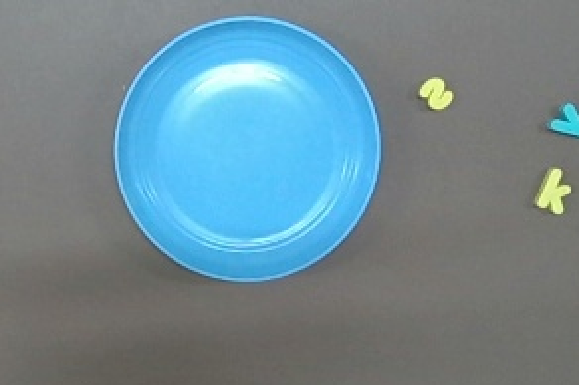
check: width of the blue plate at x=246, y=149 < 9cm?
No.
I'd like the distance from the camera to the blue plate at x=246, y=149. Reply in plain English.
Seen from the camera, the blue plate at x=246, y=149 lies at a depth of 58.5cm.
